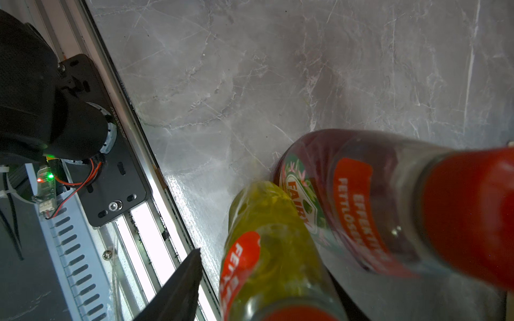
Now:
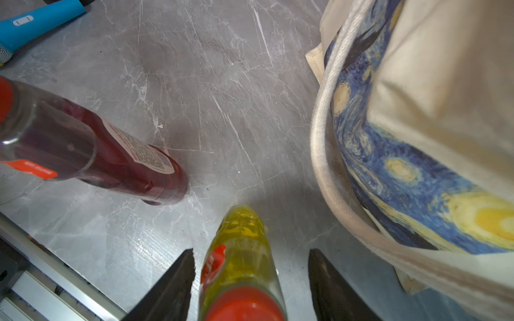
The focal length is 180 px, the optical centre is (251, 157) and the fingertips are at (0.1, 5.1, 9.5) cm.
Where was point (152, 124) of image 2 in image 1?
[308, 126]
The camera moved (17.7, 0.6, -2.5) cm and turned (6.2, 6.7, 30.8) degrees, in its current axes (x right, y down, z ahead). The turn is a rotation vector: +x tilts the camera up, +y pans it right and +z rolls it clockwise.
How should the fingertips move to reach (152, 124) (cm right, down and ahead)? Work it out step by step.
Same point in image 1: (308, 126)
Lens distortion: small
Without the rotation = (308, 126) rotated by (-6.2, -6.7, -30.8) degrees = (268, 127)
Disparity in x = 268 - 152 = 116 px
Pixels from centre = 268 - 251 = 17 px
Depth = (focal length * move right - pixels from centre * move ahead) / disparity = (180 * 17.7 - 17 * (-2.5)) / 116 = (3186 - (-42.5)) / 116 = 3228.5 / 116 = 27.8 cm
Right of the camera ~ -15.3 cm
Down from the camera ~ -4.6 cm
From the fingertips = (right, down, depth) - fingertips = (-15.3, -4.6, 27.8) - (0.1, 5.1, 9.5) = (-15.4, -9.7, 18.3) cm
Between the fingers? no
